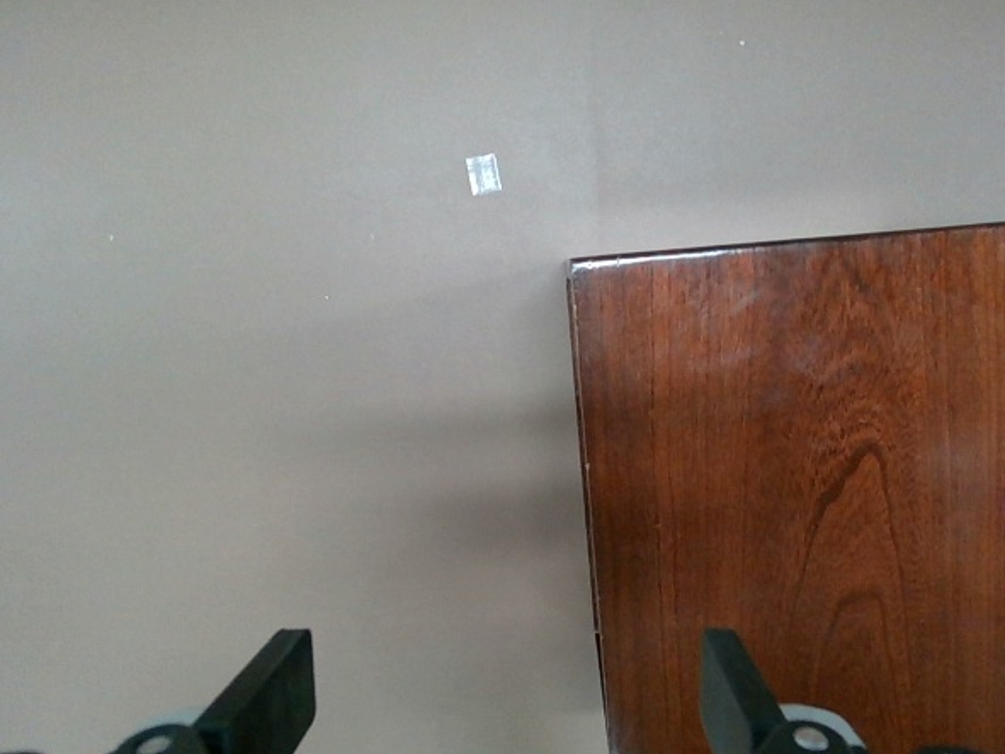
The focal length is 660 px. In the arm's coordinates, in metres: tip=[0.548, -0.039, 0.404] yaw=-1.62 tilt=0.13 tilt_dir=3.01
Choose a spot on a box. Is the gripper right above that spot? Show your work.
Box: at (817, 492)
Going straight down, the gripper lands at: (541, 367)
Gap right in the picture ≈ 0.157 m
Gap up in the picture ≈ -0.038 m
Picture right, in the arm's axes = (cos(yaw), sin(yaw)) = (cos(-1.62), sin(-1.62)) = (-0.049, -0.999)
Picture up, in the arm's axes = (-sin(yaw), cos(yaw)) = (0.999, -0.049)
Move = gap right × picture right + gap up × picture up = 0.157 × (-0.049, -0.999) + (-0.038) × (0.999, -0.049) = (-0.046, -0.155) m
New position = tip + move = (0.548, -0.039) + (-0.046, -0.155) = (0.502, -0.194) m
Distance to move = √((-0.046)² + (-0.155)²) = 0.162 m
Lined up (within 0.02 m)? 0.162 ≥ 0.02, so no
